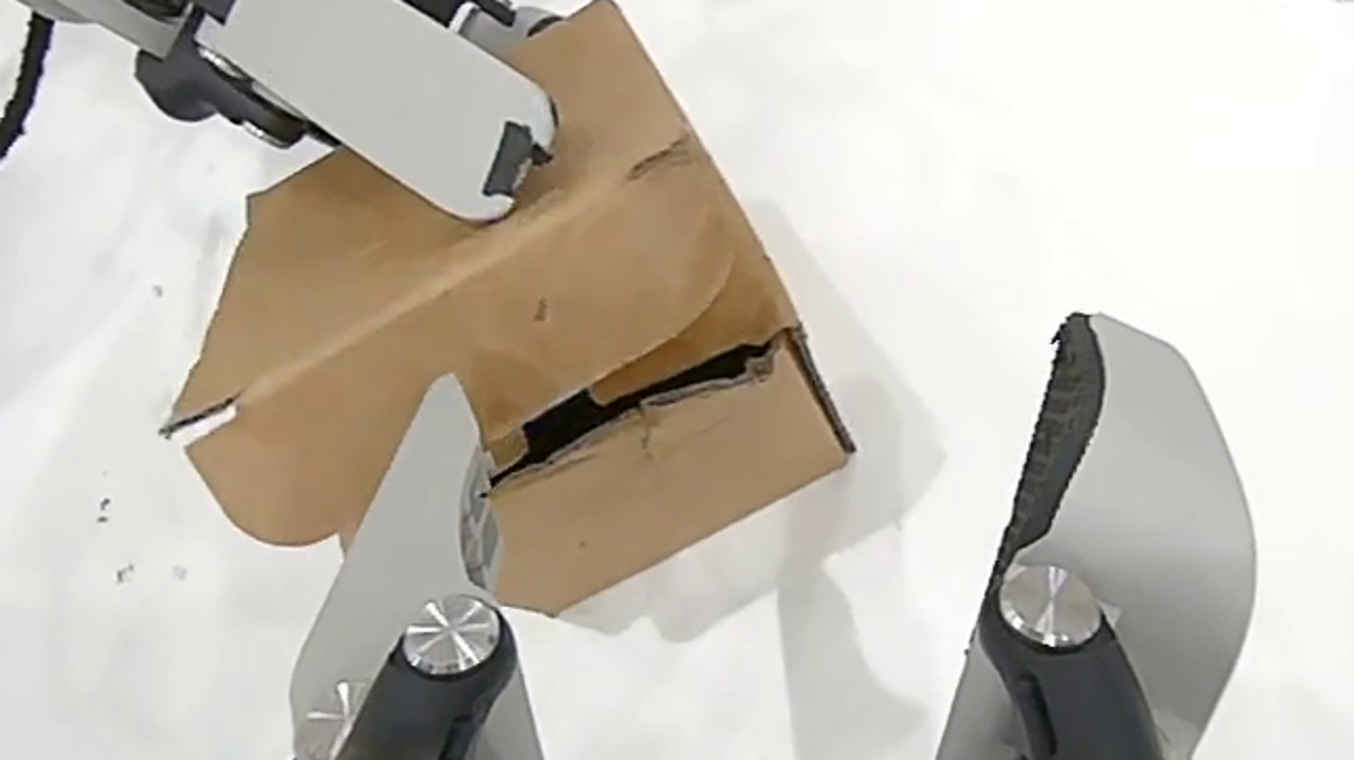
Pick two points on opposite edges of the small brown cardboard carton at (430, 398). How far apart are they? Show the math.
True size ≈ 9.9 cm
Opposite edges: (228, 515), (745, 217)
Size in the image = √((745 - 228)² + (515 - 217)²) = 597 px
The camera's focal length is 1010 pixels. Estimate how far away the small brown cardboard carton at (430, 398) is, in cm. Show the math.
Distance = focal length × true size / size in the image = 1010 × 9.9 / 597 = 16.7 cm
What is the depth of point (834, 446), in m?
0.223
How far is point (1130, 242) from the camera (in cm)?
23.3
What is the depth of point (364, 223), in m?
0.183
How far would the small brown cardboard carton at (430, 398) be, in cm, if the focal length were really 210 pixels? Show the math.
Distance = focal length × true size / size in the image = 210 × 9.9 / 597 = 3.5 cm
